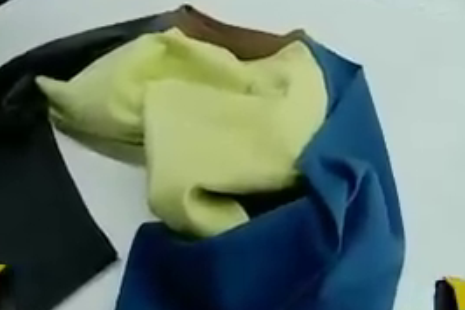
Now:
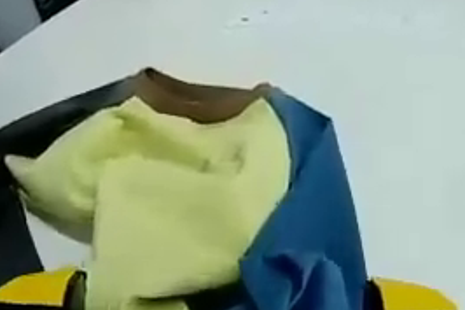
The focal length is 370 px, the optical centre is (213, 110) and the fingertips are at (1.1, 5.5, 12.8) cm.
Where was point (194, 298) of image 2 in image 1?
[248, 198]
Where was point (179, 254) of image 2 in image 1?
[231, 159]
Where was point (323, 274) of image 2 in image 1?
[369, 189]
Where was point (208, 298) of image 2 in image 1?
[261, 199]
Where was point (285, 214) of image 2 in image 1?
[330, 133]
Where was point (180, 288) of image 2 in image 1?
[236, 186]
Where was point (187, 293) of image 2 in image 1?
[242, 193]
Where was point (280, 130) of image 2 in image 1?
[317, 68]
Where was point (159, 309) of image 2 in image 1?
[216, 203]
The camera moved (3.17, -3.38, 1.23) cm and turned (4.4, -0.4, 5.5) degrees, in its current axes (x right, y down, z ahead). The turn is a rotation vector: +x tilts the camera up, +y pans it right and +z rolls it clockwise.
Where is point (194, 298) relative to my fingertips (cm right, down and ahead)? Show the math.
Same point in image 1: (248, 198)
Lens distortion: too large to triangulate
Depth ≈ 15.7 cm
Right of the camera ≈ -0.9 cm
Down from the camera ≈ 8.8 cm
Offset = (right, down, depth) − fingertips = (-0.9, 8.8, 15.7) − (1.1, 5.5, 12.8) = (-2.0, 3.3, 2.9) cm
Between the fingers? no
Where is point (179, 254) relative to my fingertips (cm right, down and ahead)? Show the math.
Same point in image 1: (231, 159)
Lens distortion: too large to triangulate
Depth ≈ 17.6 cm
Right of the camera ≈ -1.7 cm
Down from the camera ≈ 7.3 cm
Offset = (right, down, depth) − fingertips = (-1.7, 7.3, 17.6) − (1.1, 5.5, 12.8) = (-2.8, 1.8, 4.8) cm
Between the fingers? no
